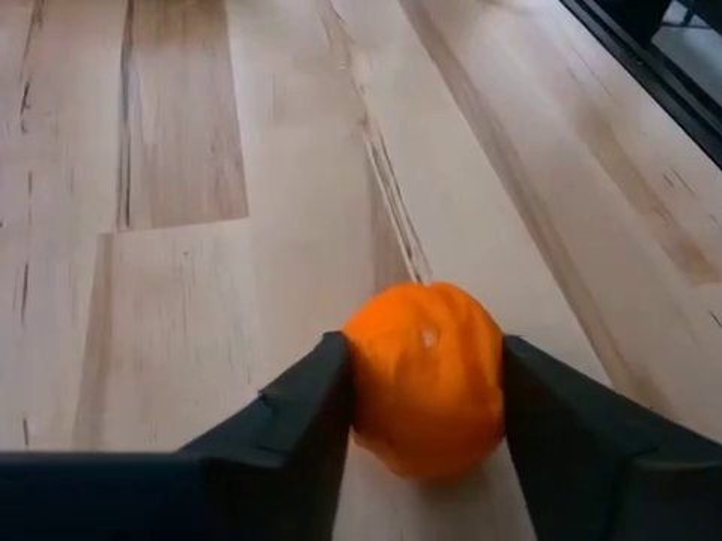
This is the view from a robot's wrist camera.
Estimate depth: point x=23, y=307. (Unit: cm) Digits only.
13.6
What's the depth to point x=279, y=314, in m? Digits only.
0.137
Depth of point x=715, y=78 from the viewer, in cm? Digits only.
22.5
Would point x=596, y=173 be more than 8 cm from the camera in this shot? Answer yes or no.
Yes
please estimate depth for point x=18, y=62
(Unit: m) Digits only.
0.205
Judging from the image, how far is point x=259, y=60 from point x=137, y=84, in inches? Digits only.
2.0
